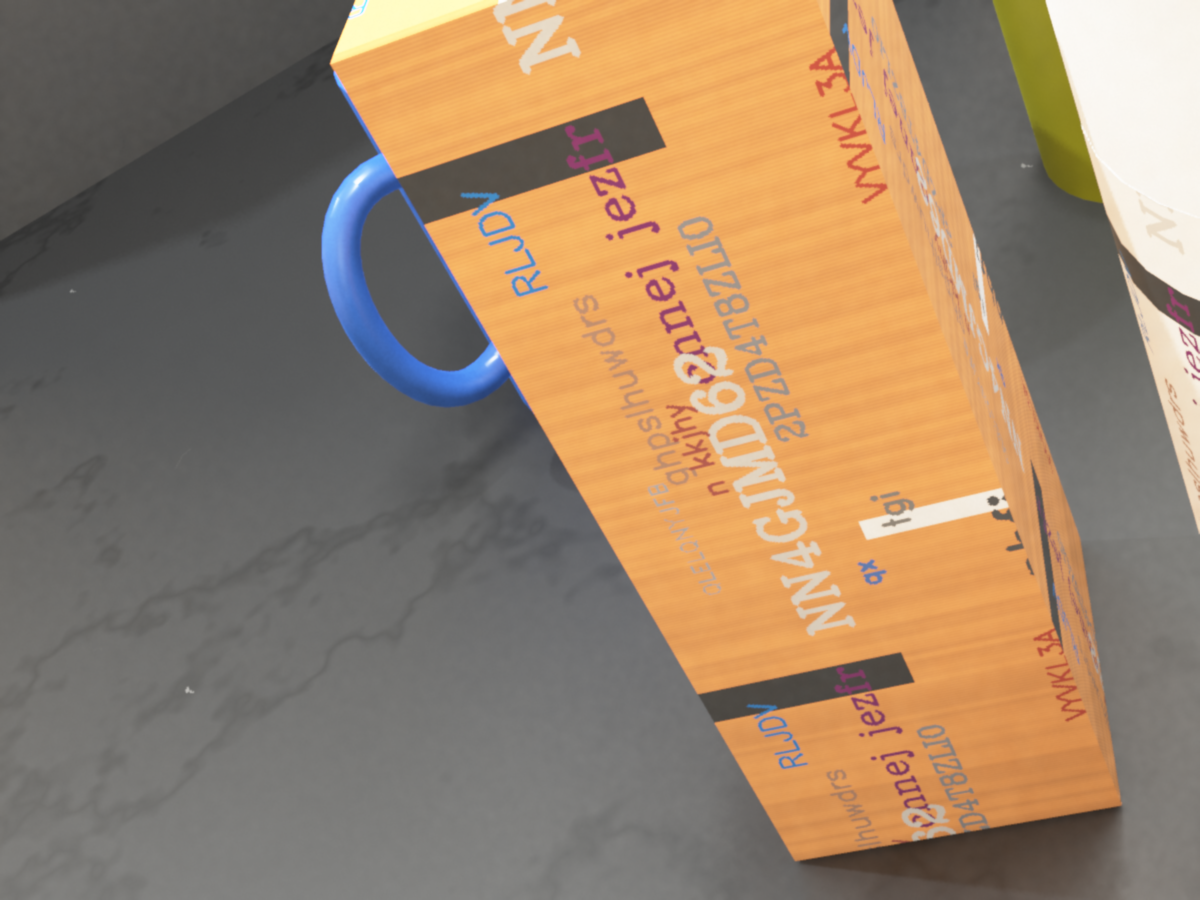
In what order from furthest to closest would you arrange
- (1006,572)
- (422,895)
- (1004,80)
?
(1004,80)
(422,895)
(1006,572)

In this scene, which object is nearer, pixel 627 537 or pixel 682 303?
pixel 682 303

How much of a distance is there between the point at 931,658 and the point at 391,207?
38.6cm

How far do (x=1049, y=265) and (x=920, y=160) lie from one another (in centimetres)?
18.9

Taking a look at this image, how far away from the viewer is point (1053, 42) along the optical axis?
45.0cm

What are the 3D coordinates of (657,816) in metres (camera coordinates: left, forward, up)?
(-0.013, 0.386, -0.081)

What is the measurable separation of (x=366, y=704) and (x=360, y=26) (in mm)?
241

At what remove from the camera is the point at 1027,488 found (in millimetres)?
322

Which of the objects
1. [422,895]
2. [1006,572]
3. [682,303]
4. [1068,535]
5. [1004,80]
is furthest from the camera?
[1004,80]

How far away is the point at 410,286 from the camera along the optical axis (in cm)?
60.4

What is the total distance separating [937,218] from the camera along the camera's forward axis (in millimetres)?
295

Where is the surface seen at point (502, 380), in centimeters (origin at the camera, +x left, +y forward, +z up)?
(2.7, 49.2, 1.9)

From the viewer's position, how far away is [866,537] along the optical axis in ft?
0.976

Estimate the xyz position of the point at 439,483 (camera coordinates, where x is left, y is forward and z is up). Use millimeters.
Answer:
(47, 512, -10)

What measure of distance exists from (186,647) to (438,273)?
0.166 m

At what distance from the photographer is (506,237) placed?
263 mm

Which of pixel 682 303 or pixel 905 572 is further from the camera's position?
pixel 905 572

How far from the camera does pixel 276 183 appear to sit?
71.0cm

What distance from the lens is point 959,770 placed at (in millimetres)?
337

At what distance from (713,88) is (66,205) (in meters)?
0.602

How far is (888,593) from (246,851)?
0.656 feet

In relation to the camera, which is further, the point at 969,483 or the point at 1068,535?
the point at 1068,535

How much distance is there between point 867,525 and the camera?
0.296 meters
